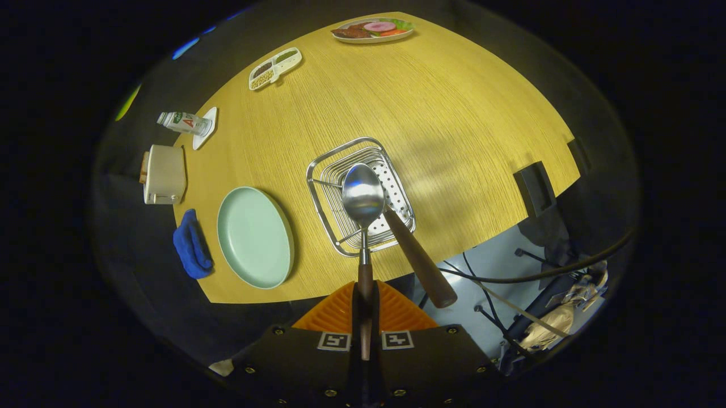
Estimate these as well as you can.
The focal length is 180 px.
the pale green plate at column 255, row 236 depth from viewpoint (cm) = 28.2
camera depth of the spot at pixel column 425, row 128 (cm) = 22.7
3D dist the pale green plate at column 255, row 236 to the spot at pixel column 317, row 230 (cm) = 13.3
